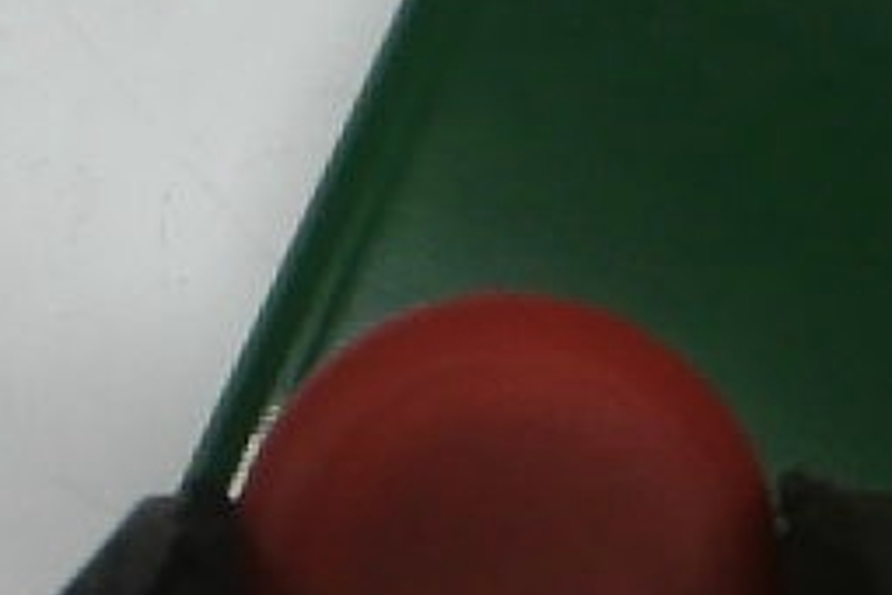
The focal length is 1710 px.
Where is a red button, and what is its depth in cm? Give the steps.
Pixel: (508, 505)
Edge pixels: (250, 594), (770, 570)
Size in pixels = √((770 − 250)² + (594 − 570)²) = 521 px
Actual size ≈ 3.7 cm
Depth = focal length × actual size / size in pixels = 1710 × 3.7 / 521 = 12.1 cm
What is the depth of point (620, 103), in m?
0.21
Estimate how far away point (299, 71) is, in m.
0.28
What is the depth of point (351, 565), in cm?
12.0
